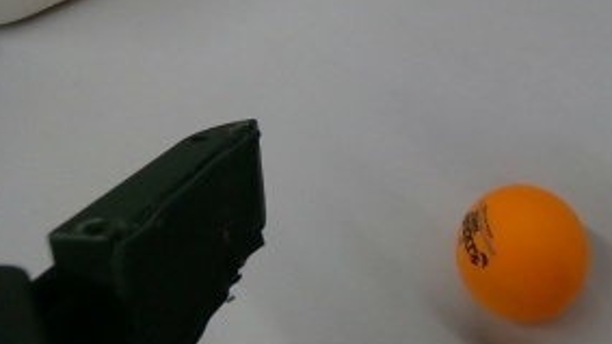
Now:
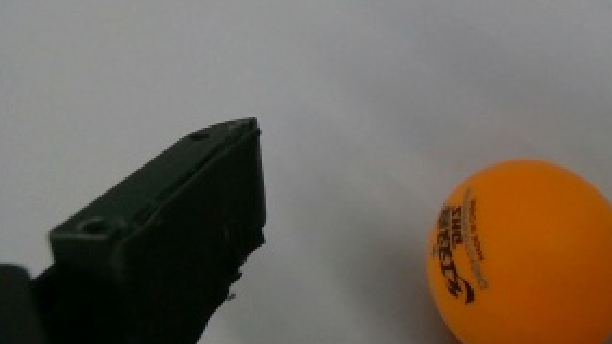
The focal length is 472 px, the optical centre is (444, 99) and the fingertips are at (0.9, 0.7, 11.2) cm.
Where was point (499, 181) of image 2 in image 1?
[503, 195]
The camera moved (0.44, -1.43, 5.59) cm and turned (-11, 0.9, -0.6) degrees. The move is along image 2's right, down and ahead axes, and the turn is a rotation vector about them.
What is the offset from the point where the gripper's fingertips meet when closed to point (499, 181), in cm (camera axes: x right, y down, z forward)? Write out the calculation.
Match in image 1: (503, 195)
Lens distortion: small
Without the rotation = (503, 195) rotated by (11, -0.9, 0.6) degrees = (494, 104)
Parallax in y = 104 - 181 = -77 px
Pixels from centre = 104 - 99 = 5 px
Depth = (focal length * move down - pixels from centre * move ahead) / parallax = (472 * (-1.43) - 5 * 5.59) / (-77) = (-674.96 - 27.95) / (-77) = -702.91 / (-77) = 9.1 cm
Right of the camera = (x - centre x) * depth / focal length = (499 - 444) * 9.1 / 472 = 1.1 cm
Down from the camera = (y - centre y) * depth / focal length = (181 - 99) * 9.1 / 472 = 1.6 cm
Offset = (right, down, depth) - fingertips = (1.1, 1.6, 9.1) - (0.9, 0.7, 11.2) = (0.2, 0.9, -2.1) cm
Is that point where the fingertips would close? yes
